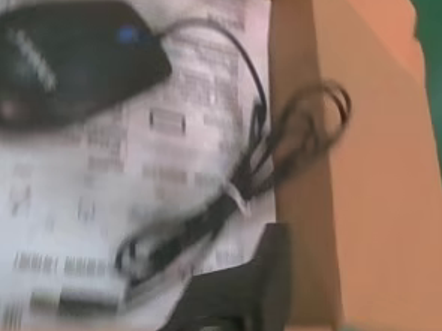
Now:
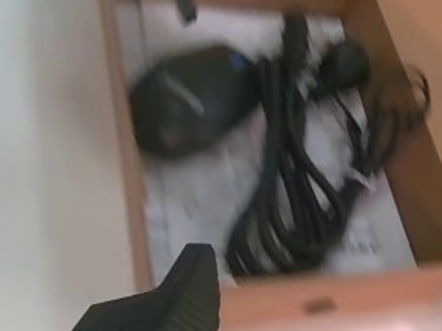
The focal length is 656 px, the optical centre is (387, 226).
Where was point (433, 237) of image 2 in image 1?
[307, 292]
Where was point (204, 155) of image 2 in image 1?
[55, 136]
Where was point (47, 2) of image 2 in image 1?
out of view
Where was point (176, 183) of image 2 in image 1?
[7, 166]
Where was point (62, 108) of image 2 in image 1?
out of view
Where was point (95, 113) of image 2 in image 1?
out of view
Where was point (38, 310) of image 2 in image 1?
out of view
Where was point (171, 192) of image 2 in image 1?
out of view
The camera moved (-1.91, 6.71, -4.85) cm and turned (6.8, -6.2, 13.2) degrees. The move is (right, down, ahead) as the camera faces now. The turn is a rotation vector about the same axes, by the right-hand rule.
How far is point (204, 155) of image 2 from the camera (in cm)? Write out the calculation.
Same point in image 1: (55, 136)
Lens distortion: small
Without the rotation = (55, 136) rotated by (-6.8, 6.2, -13.2) degrees = (138, 282)
Shift in y = 282 - 155 = 127 px
Pixels from centre = 282 - 226 = 56 px
Depth = (focal length * move down - pixels from centre * move ahead) / shift = (656 * 6.71 - 56 * (-4.85)) / 127 = (4401.76 - (-271.6)) / 127 = 4673.36 / 127 = 36.8 cm
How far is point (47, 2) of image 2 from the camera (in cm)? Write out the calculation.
Same point in image 1: out of view, so can't triangulate
Depth ≈ 37.5 cm
